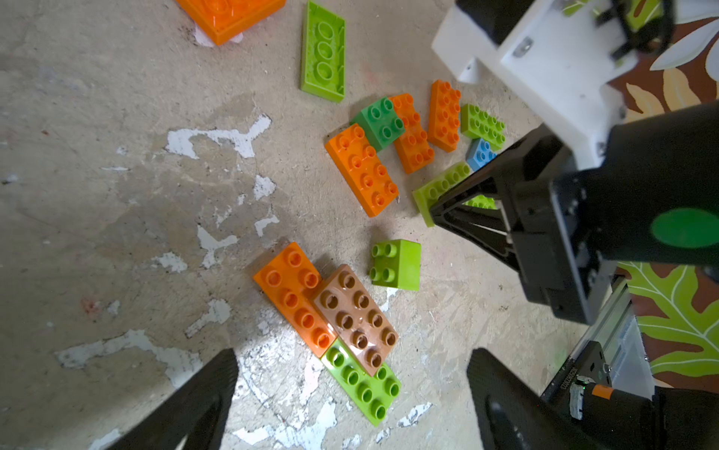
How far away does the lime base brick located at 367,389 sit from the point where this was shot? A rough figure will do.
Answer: approx. 17 cm
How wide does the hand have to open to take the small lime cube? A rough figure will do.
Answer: approx. 3 cm
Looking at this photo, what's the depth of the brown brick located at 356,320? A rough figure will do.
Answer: approx. 16 cm
